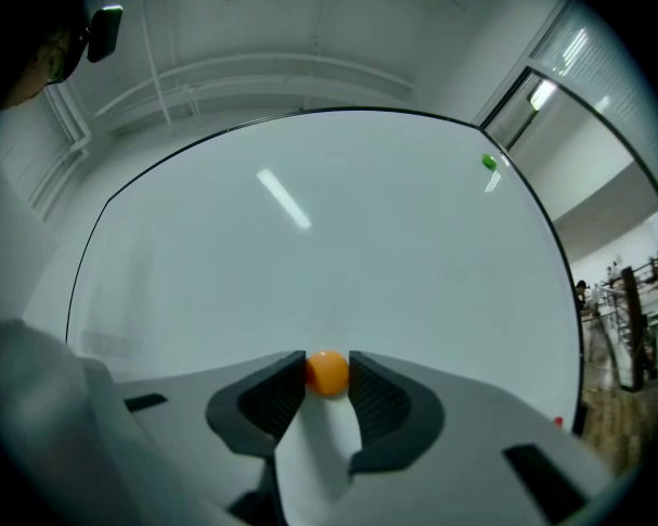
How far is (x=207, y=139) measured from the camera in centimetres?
25.6

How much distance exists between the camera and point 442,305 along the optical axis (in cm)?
11.1

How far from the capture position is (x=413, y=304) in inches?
4.45

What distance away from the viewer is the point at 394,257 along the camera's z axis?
12.8 cm

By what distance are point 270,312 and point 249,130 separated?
0.33 metres

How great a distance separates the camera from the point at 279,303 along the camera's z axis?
0.12m

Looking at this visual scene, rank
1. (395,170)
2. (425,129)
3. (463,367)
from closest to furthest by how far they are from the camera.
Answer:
(463,367) < (395,170) < (425,129)

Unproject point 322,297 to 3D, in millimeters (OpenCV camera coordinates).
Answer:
(-5, 26, 120)

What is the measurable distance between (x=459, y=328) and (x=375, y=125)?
11.64 inches

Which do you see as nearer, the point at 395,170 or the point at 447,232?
the point at 447,232

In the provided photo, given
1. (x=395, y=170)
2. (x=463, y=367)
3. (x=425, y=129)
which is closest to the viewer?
(x=463, y=367)

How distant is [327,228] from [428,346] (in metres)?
0.12

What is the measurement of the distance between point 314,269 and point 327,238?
0.03m

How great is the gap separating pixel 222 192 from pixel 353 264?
181mm

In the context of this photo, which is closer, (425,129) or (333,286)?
(333,286)

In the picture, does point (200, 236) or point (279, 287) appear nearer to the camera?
point (279, 287)

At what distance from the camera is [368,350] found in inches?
4.06

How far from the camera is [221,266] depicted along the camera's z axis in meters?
0.14

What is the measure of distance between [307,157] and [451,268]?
0.656 feet

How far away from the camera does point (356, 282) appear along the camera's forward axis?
122 mm

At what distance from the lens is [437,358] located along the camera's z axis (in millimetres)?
96

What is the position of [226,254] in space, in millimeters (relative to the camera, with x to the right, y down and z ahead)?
(-97, -9, 140)

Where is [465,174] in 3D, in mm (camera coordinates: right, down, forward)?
(182, -121, 167)
